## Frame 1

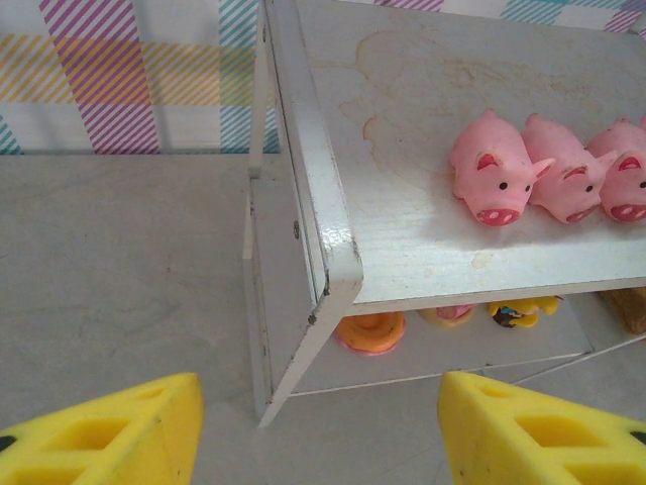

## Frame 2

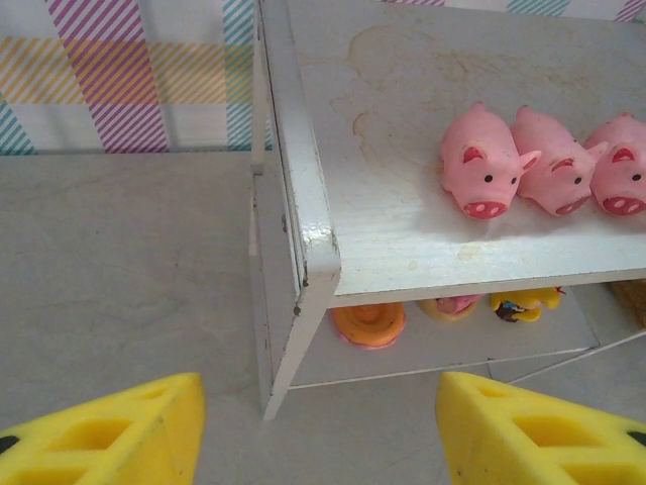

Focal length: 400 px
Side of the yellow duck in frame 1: right.
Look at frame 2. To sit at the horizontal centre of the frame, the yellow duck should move left.
